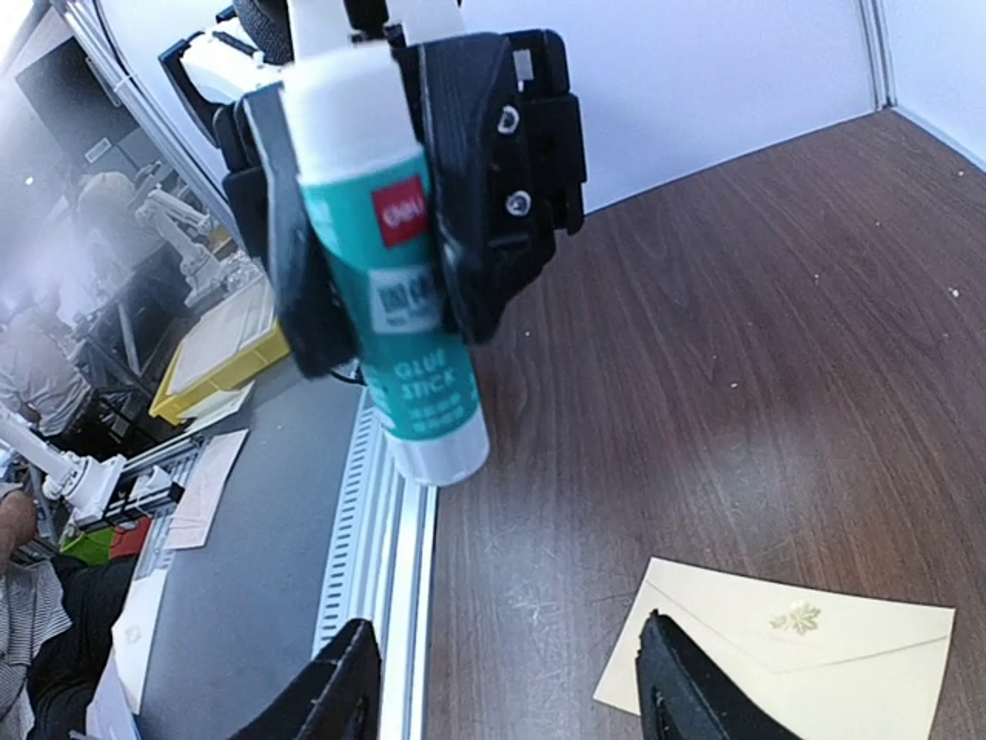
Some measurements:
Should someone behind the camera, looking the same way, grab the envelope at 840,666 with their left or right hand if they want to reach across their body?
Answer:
Left.
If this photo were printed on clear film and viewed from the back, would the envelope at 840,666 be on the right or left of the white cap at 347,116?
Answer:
Left.
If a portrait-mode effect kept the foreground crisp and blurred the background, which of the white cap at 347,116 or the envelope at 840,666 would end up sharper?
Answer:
The white cap.
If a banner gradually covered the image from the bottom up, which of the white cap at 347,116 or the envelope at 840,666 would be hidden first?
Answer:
The envelope.
